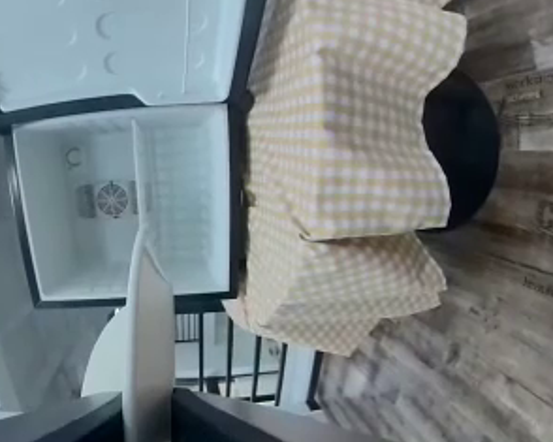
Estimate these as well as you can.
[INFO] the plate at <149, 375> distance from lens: 3.5 in.
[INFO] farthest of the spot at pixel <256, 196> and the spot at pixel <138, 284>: The spot at pixel <256, 196>.
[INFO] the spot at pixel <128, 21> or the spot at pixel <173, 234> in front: The spot at pixel <128, 21>.
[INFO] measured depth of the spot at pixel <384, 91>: 14.1 in.
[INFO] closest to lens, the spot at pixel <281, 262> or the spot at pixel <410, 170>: The spot at pixel <410, 170>.
